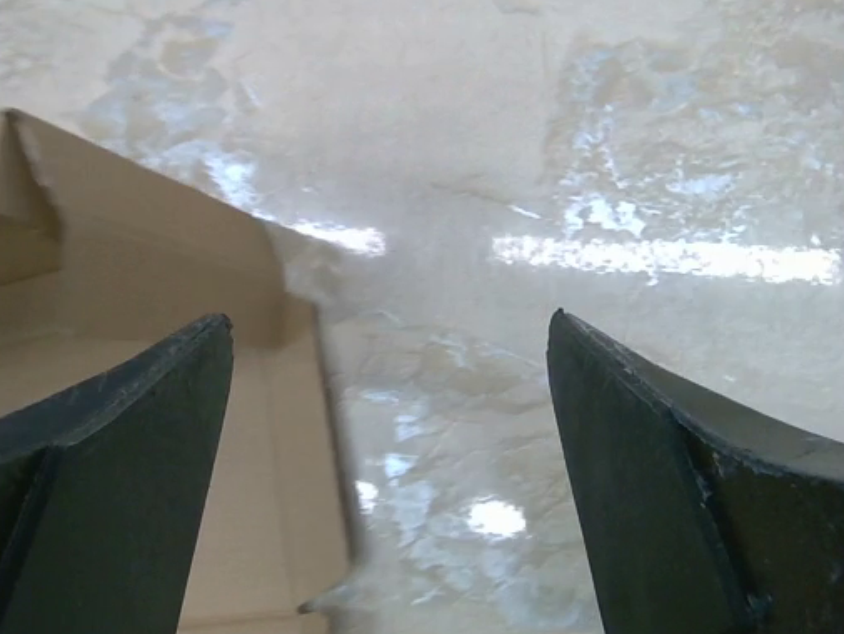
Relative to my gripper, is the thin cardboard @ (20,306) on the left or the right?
left
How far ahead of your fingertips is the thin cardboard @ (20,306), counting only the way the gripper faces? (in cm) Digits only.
9.5
